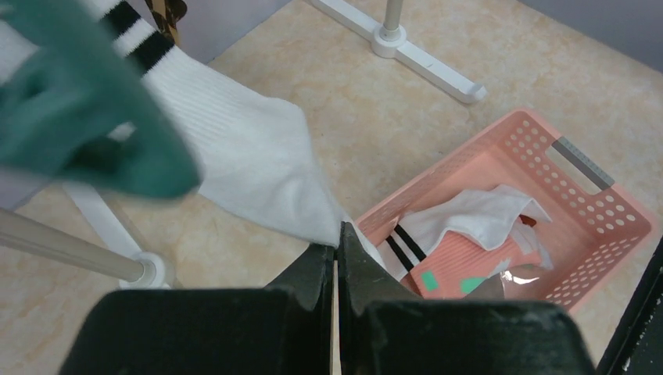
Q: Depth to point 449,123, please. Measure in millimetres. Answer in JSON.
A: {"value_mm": 528}
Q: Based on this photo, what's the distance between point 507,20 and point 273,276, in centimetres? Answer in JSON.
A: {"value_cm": 60.9}
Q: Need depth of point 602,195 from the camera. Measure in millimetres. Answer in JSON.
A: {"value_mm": 408}
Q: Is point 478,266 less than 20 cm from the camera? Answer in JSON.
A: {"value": false}
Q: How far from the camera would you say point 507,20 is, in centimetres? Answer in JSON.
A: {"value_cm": 61.8}
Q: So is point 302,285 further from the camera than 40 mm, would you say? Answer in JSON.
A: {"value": true}
